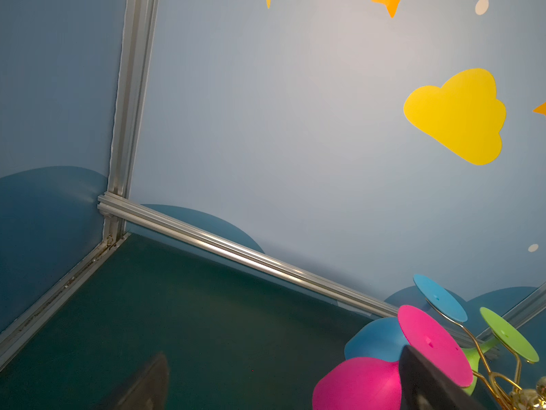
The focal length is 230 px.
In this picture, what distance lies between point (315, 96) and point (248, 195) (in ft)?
0.784

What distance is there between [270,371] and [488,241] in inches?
24.98

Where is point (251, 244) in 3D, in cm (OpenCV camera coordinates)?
(-5.6, 10.1, 59.7)

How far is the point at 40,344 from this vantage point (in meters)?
0.315

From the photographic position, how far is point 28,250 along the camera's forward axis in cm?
36.8

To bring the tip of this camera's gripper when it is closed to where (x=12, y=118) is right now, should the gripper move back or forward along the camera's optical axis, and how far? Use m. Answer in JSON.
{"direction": "forward", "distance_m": 0.215}

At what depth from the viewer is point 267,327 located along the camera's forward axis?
48.8 cm

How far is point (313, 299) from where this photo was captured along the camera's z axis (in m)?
0.624

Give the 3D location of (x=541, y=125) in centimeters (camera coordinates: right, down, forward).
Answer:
(55.0, -15.1, 47.0)

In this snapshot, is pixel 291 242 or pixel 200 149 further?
pixel 291 242

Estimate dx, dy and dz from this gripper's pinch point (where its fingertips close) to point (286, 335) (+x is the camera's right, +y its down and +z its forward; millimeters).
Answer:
(29, 214, 405)

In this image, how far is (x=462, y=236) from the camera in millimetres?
578

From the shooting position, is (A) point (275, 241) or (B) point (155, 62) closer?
(B) point (155, 62)

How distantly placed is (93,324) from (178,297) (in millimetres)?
135

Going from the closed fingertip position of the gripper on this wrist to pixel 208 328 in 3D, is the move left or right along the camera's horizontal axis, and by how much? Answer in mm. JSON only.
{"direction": "left", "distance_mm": 127}

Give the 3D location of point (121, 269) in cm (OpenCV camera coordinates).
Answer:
(-29.8, 12.1, 45.8)

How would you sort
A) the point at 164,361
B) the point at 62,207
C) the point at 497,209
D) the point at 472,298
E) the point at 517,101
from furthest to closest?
1. the point at 472,298
2. the point at 497,209
3. the point at 517,101
4. the point at 62,207
5. the point at 164,361

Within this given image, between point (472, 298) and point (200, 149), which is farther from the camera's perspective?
point (472, 298)

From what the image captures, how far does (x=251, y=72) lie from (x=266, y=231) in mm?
318

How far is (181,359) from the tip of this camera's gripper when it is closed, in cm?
37.0

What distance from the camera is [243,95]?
0.456m

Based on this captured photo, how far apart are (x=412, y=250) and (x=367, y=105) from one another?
37.8 centimetres

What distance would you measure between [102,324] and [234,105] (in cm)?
41.9

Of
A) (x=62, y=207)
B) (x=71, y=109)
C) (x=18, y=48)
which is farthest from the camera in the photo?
(x=62, y=207)

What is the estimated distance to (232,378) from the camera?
37.8 cm

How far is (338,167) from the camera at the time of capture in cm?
51.0

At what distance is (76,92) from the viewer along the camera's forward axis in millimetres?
385
